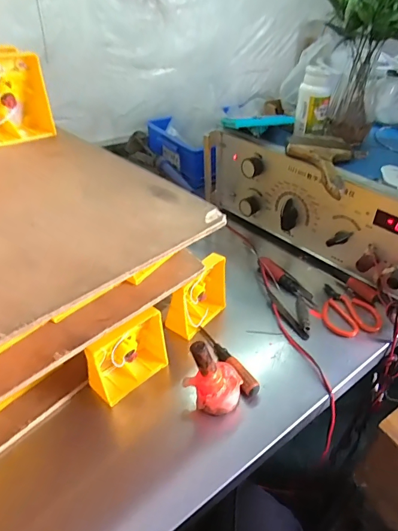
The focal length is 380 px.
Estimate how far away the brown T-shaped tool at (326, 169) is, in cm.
55.3
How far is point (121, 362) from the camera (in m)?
0.393
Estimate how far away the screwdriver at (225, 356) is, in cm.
45.8
